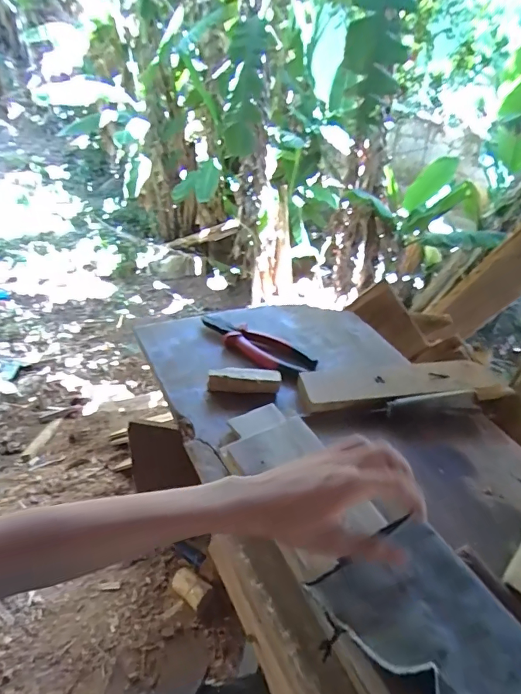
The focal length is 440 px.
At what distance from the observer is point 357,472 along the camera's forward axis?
0.32 meters

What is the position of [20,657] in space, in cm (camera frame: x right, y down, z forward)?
(-51.4, 66.6, 95.0)

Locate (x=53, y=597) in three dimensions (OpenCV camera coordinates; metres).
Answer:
(-0.500, 0.605, 1.071)

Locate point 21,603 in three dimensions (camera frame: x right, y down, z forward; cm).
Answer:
(-56.4, 60.5, 104.8)

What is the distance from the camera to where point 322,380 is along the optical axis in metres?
0.58

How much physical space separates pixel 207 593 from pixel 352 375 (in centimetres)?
74.0

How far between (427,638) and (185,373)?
15.28 inches

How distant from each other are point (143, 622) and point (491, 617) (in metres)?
0.92

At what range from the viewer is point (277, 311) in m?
0.74

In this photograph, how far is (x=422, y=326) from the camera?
819mm

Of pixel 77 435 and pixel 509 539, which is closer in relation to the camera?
pixel 509 539

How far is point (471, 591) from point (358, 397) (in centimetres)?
25.6

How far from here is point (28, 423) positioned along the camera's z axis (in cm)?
231.5

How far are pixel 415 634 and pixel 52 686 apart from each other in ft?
3.12

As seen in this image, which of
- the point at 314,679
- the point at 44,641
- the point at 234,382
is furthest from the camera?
the point at 44,641

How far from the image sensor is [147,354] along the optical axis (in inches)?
24.21

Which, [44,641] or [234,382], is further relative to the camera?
[44,641]

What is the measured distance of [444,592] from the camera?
33.7cm

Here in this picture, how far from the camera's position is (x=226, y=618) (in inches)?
40.55

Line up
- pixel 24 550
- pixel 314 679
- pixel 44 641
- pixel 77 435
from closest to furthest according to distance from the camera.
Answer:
pixel 24 550, pixel 314 679, pixel 44 641, pixel 77 435

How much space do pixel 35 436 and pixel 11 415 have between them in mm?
369

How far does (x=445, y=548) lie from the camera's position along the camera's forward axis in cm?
36.0

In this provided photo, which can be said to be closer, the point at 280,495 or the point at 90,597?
the point at 280,495
